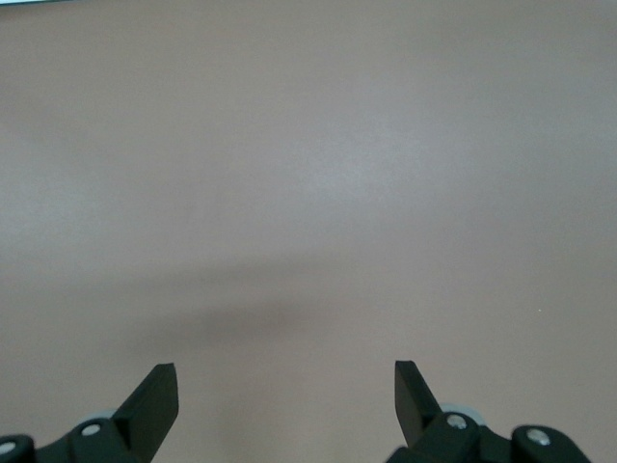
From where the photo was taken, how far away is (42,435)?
2.170 ft

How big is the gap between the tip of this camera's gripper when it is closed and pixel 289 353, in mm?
503

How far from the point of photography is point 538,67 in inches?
23.80

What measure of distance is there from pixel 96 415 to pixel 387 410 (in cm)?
51.4

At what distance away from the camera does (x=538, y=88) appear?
607 millimetres

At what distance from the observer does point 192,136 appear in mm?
619

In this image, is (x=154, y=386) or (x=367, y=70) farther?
(x=367, y=70)

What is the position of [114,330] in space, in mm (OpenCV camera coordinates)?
(-342, 169, 644)

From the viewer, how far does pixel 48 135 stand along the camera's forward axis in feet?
2.036

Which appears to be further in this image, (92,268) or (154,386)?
(92,268)

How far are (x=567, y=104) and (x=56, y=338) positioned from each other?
954 mm

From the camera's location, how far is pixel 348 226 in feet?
2.056

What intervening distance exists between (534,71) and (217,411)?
2.582 ft

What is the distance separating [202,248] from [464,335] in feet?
1.544

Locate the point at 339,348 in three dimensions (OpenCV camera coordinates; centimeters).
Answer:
(5.0, 19.9, 64.2)

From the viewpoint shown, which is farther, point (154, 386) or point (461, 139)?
point (461, 139)

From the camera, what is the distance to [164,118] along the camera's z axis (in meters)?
0.617

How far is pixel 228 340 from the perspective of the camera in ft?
2.111

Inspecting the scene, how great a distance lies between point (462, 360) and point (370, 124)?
0.431 m

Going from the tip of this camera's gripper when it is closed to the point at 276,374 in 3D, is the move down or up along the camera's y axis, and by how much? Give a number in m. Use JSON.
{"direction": "down", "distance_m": 0.186}

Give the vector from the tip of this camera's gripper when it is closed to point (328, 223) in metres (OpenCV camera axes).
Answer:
(0.040, -0.076, 0.463)

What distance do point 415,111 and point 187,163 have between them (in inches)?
15.22

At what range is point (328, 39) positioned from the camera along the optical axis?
0.605 m

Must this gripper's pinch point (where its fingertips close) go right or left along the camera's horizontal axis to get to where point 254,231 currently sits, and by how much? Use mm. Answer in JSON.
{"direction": "left", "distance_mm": 85}

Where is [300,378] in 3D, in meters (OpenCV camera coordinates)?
(-0.019, 0.253, 0.647)
